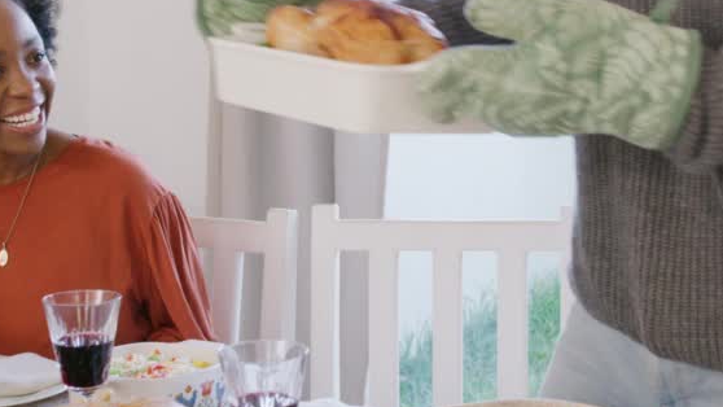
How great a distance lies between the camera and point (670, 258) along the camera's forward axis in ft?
5.21

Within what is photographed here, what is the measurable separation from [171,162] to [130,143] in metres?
0.14

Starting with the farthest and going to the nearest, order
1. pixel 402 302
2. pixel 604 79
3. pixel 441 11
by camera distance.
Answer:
pixel 402 302 → pixel 441 11 → pixel 604 79

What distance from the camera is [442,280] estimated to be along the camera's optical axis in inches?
88.2

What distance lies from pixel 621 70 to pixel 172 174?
276 centimetres

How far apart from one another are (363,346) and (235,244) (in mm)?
1197

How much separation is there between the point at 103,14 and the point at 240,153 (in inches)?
29.3

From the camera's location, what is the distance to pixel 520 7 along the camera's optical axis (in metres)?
1.44

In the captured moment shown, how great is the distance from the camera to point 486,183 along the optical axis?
3.72 meters

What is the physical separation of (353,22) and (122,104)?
273 centimetres

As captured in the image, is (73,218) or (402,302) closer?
(73,218)

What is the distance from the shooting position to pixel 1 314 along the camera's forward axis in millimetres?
2308

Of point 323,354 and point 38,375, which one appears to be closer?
point 38,375

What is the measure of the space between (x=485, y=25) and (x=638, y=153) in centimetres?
26

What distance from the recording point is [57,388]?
1863mm

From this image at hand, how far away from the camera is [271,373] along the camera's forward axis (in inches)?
56.0

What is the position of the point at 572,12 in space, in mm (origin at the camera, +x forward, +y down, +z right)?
(1422, -176, 194)

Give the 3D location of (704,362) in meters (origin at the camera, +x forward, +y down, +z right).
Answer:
(1.57, 0.16, 0.35)

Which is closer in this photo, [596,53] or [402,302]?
[596,53]

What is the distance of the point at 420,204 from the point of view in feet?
12.5

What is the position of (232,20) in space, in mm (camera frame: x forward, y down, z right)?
(1599, -187, -131)

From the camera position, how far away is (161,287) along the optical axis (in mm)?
2329

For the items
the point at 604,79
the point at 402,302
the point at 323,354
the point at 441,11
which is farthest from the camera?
the point at 402,302
